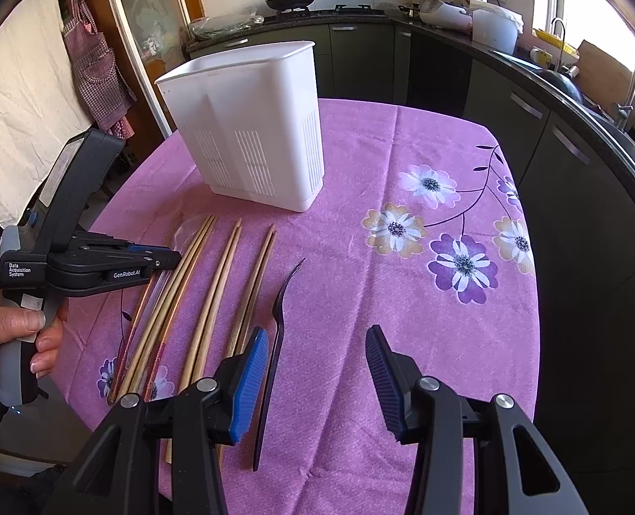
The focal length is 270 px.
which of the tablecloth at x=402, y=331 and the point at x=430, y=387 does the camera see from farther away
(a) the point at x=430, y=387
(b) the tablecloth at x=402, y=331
b
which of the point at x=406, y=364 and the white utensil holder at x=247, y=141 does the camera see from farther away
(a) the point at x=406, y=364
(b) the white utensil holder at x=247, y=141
b
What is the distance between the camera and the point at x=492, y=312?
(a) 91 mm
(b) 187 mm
b
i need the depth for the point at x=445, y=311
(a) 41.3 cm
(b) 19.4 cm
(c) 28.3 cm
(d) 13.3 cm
b
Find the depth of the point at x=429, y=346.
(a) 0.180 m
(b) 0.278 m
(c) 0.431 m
a
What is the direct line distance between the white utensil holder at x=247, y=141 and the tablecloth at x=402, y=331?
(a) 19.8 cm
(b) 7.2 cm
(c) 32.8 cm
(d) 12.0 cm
a
